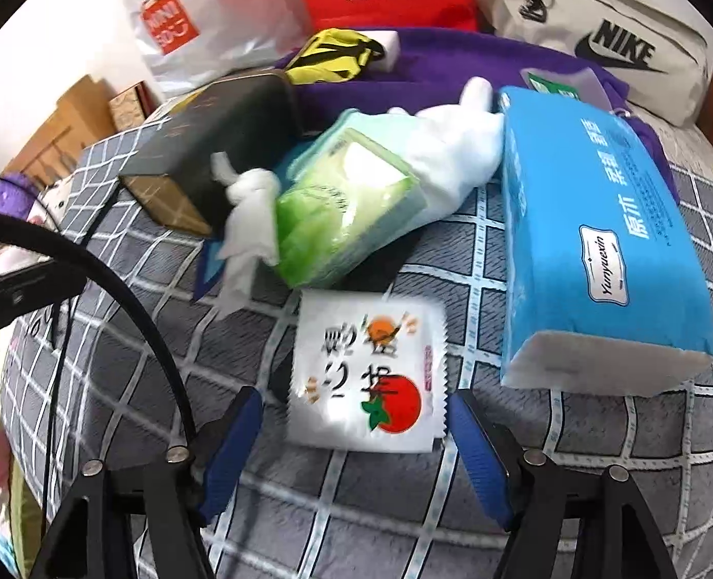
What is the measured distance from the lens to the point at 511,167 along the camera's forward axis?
0.12 m

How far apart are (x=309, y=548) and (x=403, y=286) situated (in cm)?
12.6

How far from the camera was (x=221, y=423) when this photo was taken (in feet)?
0.27

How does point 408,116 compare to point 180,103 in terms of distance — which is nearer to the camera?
point 408,116

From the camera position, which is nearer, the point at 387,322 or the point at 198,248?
the point at 387,322

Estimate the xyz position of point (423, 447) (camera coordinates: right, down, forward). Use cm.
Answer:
(2.5, 5.8, 10.4)

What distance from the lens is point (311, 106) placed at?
0.689 feet

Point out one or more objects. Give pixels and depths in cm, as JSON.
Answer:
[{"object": "pale green wet-wipe packet", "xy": [349, 213], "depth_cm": 13.3}, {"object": "blue plastic-wrapped tissue pack", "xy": [600, 228], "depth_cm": 8.2}]

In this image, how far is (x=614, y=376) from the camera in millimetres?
83

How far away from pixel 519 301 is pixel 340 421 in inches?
3.09

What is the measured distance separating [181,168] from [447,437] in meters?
0.18

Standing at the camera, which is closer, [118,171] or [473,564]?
[473,564]

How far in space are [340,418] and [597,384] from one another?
104 millimetres

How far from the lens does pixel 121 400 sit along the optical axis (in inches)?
5.37

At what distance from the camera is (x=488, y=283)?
0.14 m

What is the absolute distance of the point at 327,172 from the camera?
0.15 metres

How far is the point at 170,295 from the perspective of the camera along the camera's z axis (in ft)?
0.55

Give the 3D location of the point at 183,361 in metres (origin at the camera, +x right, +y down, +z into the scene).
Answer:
(-0.090, 0.036, 0.144)
